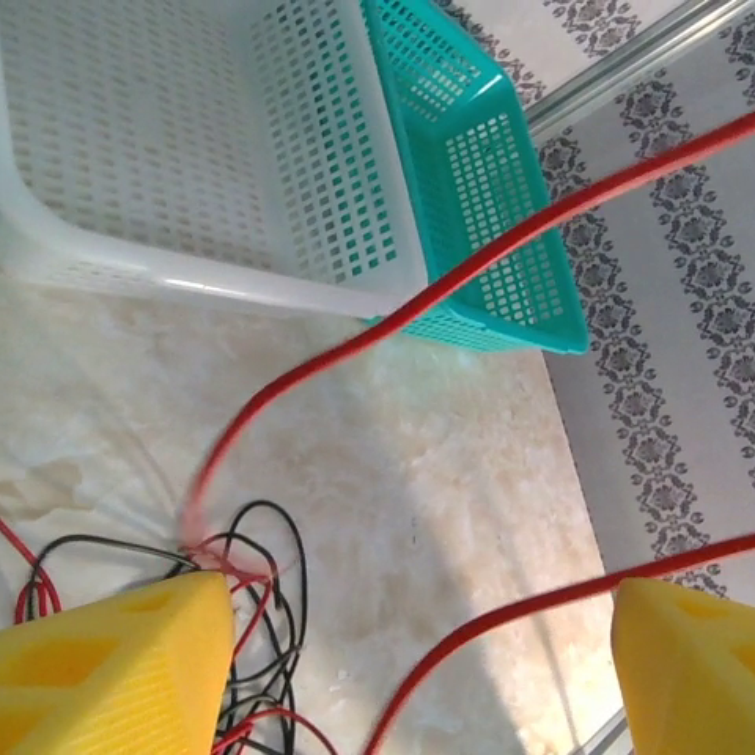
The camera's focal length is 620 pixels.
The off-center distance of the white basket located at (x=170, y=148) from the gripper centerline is 6.7 inches left.
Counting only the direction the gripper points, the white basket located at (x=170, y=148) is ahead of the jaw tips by 14.6 inches.
